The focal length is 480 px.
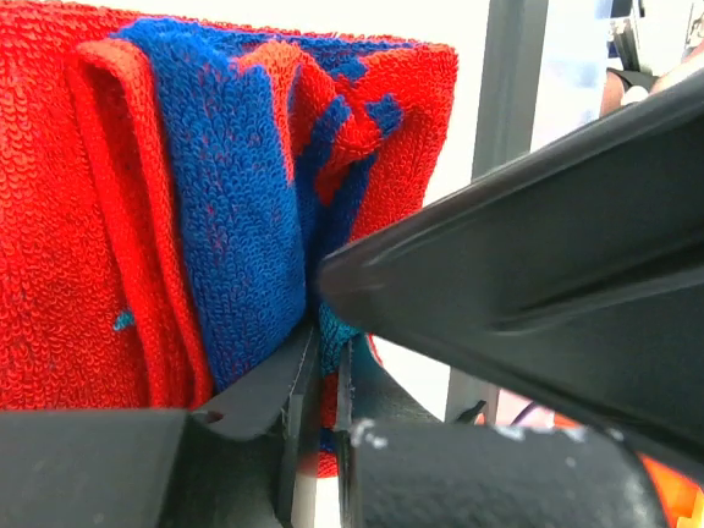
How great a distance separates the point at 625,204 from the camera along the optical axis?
75 mm

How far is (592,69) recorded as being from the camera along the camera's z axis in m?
0.62

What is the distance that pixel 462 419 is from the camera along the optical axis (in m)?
0.34

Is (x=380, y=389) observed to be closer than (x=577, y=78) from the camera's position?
Yes

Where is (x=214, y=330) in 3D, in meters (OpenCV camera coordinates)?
(-0.030, 0.015, 0.104)

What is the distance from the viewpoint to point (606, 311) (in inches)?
3.18

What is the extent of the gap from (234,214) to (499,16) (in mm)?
264

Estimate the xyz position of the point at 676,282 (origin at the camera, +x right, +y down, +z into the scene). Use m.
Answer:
(0.048, 0.003, 0.070)

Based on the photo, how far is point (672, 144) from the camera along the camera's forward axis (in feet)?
0.23

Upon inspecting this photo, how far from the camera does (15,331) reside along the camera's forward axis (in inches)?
3.37

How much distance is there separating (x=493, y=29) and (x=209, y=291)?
0.846ft

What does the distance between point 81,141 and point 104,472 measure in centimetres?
7.7

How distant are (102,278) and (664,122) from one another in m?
0.10

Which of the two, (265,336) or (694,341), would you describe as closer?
(694,341)

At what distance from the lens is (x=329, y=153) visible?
0.11 m

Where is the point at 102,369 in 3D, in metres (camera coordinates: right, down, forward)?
(-0.053, 0.022, 0.100)

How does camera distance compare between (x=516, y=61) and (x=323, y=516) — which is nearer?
(x=323, y=516)

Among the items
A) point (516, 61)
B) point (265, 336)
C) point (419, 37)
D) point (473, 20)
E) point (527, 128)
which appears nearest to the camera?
point (265, 336)

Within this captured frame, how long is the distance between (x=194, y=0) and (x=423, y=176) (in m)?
0.07

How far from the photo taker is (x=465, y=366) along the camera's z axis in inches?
3.67

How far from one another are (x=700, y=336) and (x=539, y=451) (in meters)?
0.06

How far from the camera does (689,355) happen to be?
0.08 metres

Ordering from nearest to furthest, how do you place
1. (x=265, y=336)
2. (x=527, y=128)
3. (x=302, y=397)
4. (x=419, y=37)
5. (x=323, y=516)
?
(x=323, y=516)
(x=302, y=397)
(x=265, y=336)
(x=419, y=37)
(x=527, y=128)
